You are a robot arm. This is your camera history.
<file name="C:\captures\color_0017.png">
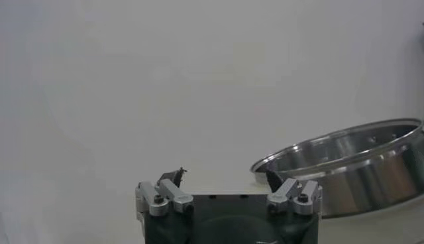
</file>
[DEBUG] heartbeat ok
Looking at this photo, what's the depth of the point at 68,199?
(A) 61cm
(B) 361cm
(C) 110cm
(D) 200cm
A
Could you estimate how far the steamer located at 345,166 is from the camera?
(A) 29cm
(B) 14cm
A
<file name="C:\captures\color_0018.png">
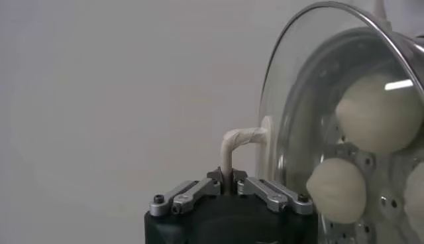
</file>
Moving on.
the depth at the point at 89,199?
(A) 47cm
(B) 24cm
A
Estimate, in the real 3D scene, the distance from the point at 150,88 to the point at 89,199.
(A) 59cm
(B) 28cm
B
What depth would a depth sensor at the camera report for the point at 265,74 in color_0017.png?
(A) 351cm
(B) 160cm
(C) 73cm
C
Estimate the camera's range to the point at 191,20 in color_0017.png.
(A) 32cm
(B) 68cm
B
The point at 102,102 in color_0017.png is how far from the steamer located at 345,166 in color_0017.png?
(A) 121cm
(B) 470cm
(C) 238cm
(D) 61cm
D
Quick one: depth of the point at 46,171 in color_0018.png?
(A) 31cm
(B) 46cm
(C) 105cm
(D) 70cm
B
